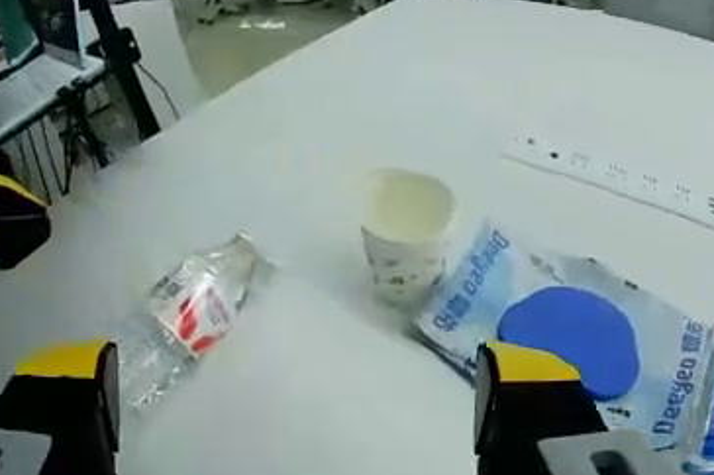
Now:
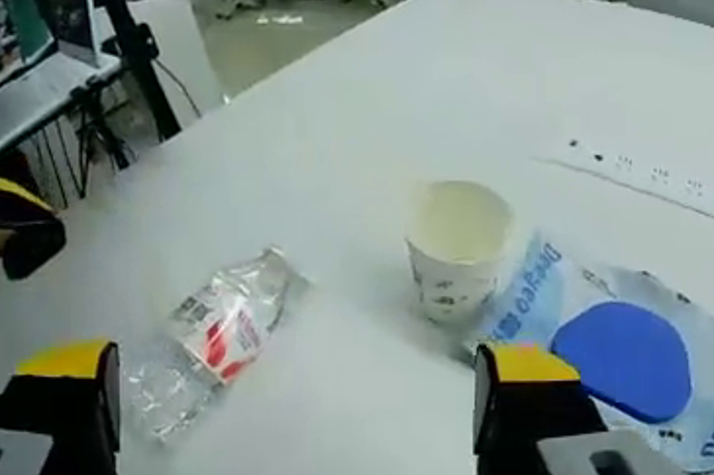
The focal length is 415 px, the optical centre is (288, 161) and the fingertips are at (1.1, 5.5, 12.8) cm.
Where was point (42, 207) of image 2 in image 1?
[33, 201]
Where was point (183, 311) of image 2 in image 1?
[158, 289]
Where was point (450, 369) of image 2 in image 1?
[405, 347]
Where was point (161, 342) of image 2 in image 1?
[138, 318]
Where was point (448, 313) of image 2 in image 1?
[400, 293]
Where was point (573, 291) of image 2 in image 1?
[521, 275]
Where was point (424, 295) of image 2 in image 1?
[379, 277]
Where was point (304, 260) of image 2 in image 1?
[271, 246]
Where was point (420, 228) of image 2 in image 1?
[374, 215]
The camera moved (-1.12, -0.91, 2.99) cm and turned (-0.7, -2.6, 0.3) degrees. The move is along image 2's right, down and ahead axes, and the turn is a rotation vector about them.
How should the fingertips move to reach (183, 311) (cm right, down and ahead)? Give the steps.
Same point in image 1: (158, 289)
Lens distortion: small
With the camera's turn undone = (158, 289) rotated by (0.7, 2.6, -0.3) degrees = (179, 282)
Parallax in y = 282 - 311 = -29 px
Pixels from centre = 282 - 161 = 121 px
Depth = (focal length · move down - pixels from centre · move ahead) / parallax = (415 · (-0.91) - 121 · 2.99) / (-29) = (-377.65 - 361.79) / (-29) = -739.44 / (-29) = 25.5 cm
Right of the camera ≈ -6.9 cm
Down from the camera ≈ 9.9 cm
Offset = (right, down, depth) - fingertips = (-6.9, 9.9, 25.5) - (1.1, 5.5, 12.8) = (-8.0, 4.4, 12.7) cm
Is that point where the fingertips would close? no
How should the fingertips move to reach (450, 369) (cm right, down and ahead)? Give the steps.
Same point in image 1: (405, 347)
Lens distortion: too large to triangulate
Depth ≈ 22.6 cm
Right of the camera ≈ 10.3 cm
Down from the camera ≈ 13.3 cm
Offset = (right, down, depth) - fingertips = (10.3, 13.3, 22.6) - (1.1, 5.5, 12.8) = (9.2, 7.8, 9.8) cm
Is that point where the fingertips would close? no
